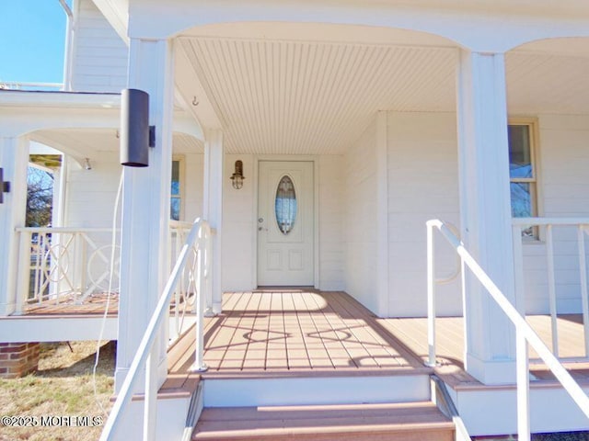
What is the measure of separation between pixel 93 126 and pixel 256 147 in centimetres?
220

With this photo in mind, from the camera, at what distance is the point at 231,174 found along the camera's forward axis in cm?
549

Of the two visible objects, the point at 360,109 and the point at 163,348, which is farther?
the point at 360,109

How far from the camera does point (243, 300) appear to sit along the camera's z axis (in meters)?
4.61

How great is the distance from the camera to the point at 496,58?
7.15ft

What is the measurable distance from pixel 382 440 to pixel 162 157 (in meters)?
2.00

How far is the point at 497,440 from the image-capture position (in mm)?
2105

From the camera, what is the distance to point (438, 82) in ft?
10.1

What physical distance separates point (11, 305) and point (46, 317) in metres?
0.41

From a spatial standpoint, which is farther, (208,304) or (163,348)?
(208,304)

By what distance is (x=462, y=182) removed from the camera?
88.0 inches

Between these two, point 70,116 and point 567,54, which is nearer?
point 567,54

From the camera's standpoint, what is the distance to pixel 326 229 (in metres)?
5.57

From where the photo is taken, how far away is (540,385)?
6.41ft

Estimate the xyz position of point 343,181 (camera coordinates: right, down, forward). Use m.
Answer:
(0.82, -0.65, 5.59)

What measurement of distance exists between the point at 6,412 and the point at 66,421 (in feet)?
1.80

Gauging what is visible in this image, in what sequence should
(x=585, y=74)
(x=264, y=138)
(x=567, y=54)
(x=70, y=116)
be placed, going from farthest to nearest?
(x=264, y=138), (x=70, y=116), (x=585, y=74), (x=567, y=54)

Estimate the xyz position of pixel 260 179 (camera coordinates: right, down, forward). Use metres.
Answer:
(-0.57, -0.69, 5.67)

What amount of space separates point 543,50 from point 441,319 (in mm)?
2582

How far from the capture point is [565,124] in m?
3.95

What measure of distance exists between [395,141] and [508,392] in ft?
8.59

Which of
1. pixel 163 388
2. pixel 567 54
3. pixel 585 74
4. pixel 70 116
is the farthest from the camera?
pixel 70 116

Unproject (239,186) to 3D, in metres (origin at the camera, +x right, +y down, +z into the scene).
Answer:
(-0.89, -0.54, 5.43)
